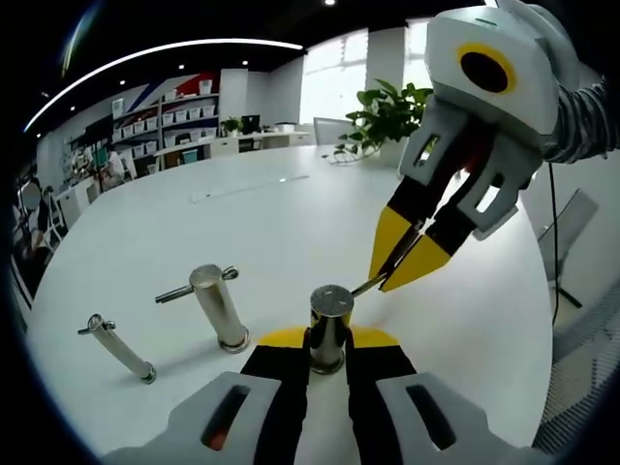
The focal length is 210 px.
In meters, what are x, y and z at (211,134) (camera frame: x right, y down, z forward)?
(-2.573, -2.390, 3.834)

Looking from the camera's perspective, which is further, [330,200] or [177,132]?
[177,132]

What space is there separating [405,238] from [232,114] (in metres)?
5.50

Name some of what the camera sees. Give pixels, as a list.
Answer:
- cotter pin [360, 285]

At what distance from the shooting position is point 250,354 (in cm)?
12.1

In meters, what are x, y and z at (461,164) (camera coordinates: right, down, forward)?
(0.085, -0.045, 0.099)

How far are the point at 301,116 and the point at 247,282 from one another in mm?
4458

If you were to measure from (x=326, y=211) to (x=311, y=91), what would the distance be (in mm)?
4182

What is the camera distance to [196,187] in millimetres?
437

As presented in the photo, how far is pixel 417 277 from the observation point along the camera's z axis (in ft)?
0.35

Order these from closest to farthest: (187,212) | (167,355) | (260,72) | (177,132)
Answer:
1. (167,355)
2. (187,212)
3. (177,132)
4. (260,72)

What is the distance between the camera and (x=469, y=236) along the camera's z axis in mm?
285

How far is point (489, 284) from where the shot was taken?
0.18 m

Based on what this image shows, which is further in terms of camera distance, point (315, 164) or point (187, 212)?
point (315, 164)

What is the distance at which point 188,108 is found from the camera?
3318mm

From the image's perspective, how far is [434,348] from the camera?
0.12m

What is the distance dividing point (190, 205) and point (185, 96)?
504.9 centimetres

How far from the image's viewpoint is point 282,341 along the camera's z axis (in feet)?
0.28
